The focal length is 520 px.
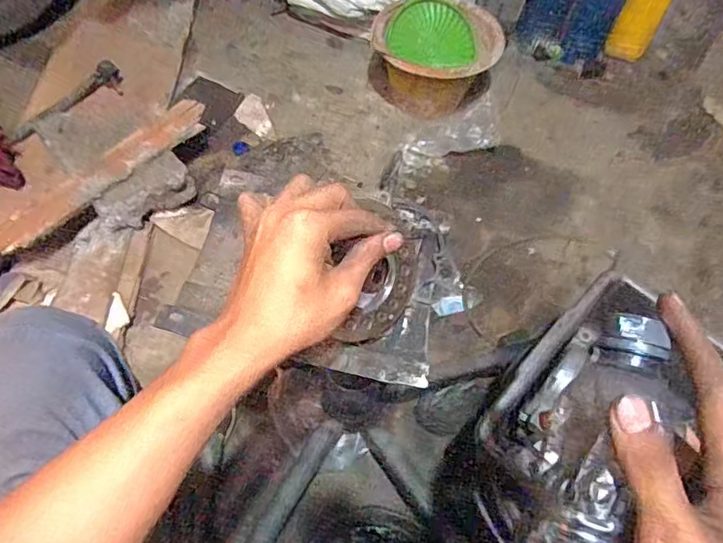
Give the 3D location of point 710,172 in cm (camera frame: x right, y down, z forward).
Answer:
(73.4, -20.7, 109.6)

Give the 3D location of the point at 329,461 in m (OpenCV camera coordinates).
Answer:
(-0.048, 0.280, 0.773)

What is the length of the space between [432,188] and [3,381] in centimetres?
82.5

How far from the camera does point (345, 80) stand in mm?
1162

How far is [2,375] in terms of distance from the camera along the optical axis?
0.323 m

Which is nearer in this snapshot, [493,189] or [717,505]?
[717,505]

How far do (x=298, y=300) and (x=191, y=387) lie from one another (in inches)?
3.06

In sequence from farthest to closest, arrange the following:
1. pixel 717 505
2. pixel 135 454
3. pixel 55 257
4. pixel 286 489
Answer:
pixel 55 257 > pixel 286 489 > pixel 135 454 > pixel 717 505

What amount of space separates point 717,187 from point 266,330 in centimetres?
112.3

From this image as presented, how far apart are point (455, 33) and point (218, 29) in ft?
1.875

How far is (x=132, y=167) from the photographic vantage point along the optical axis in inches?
34.40

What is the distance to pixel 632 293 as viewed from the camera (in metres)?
0.647

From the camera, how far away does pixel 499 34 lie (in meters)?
1.041

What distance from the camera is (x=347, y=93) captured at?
113.3cm

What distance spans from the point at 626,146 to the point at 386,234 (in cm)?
95.5

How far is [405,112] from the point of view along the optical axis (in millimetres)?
1117

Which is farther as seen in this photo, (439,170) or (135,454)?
(439,170)

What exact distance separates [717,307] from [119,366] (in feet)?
3.287

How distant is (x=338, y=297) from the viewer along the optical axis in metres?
0.325

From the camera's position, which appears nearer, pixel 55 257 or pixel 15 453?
pixel 15 453

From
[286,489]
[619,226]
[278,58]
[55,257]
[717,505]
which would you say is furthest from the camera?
[278,58]

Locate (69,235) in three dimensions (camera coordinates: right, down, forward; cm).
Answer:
(-49.2, -6.1, 87.6)

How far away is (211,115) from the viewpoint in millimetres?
1079
